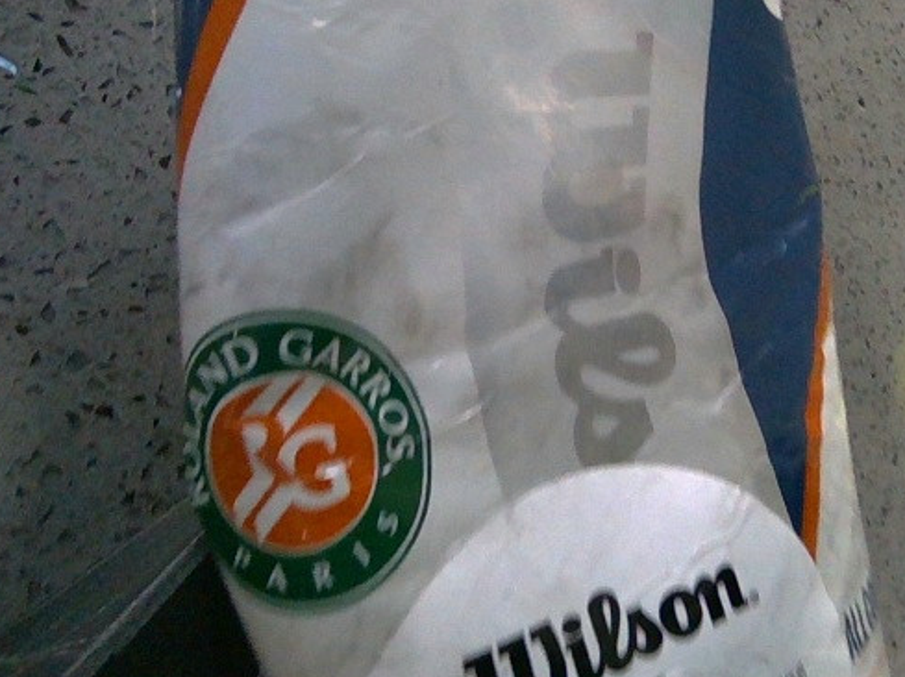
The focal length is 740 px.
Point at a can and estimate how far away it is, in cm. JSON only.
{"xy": [504, 263], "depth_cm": 7.3}
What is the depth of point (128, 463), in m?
0.109
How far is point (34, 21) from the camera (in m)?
0.109
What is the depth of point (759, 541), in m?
0.080
